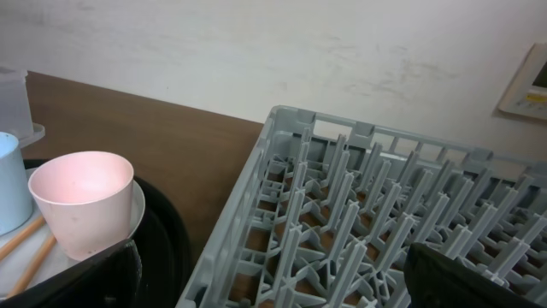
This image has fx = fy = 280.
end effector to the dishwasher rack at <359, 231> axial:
21.0 cm.
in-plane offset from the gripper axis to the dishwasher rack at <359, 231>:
11.2 cm right, 16.7 cm down.
